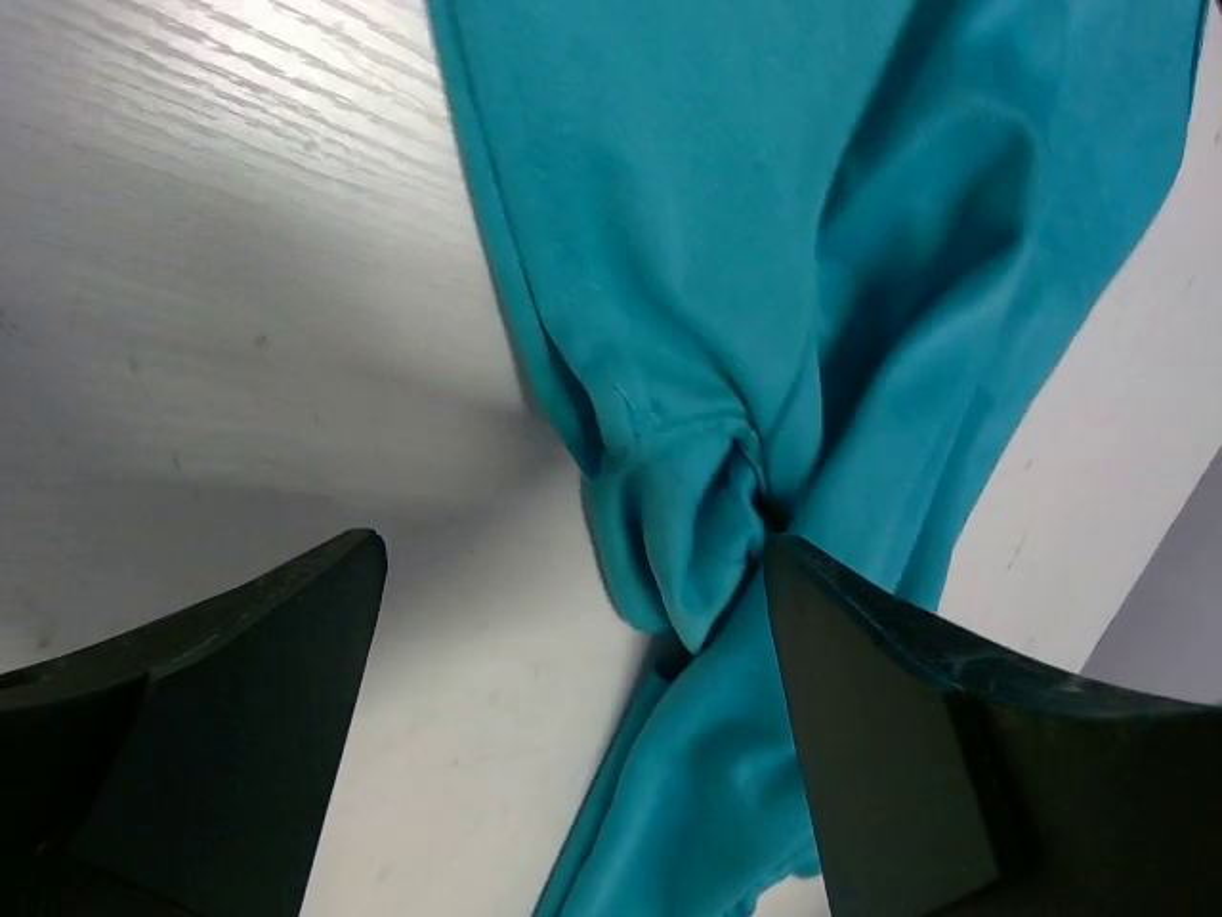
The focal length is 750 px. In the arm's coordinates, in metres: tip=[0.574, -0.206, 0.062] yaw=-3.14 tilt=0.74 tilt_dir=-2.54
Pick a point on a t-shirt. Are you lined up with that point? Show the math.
T-shirt: pixel (707, 287)
Where the gripper would land, going straight down: (483, 479)
Offset right in the image ≈ 0.050 m
Offset up in the image ≈ 0.041 m
Image right, in the arm's axes = (cos(yaw), sin(yaw)) = (cos(-3.14), sin(-3.14)) = (-1.000, -0.002)
Image up, in the arm's axes = (-sin(yaw), cos(yaw)) = (0.002, -1.000)
Move = offset right × image right + offset up × image up = 0.050 × (-1.000, -0.002) + 0.041 × (0.002, -1.000) = (-0.050, -0.041) m
New position = tip + move = (0.574, -0.206) + (-0.050, -0.041) = (0.524, -0.247) m
Distance to move = √((-0.050)² + (-0.041)²) = 0.065 m
Lined up (within 0.02 m)? 0.065 ≥ 0.02, so no
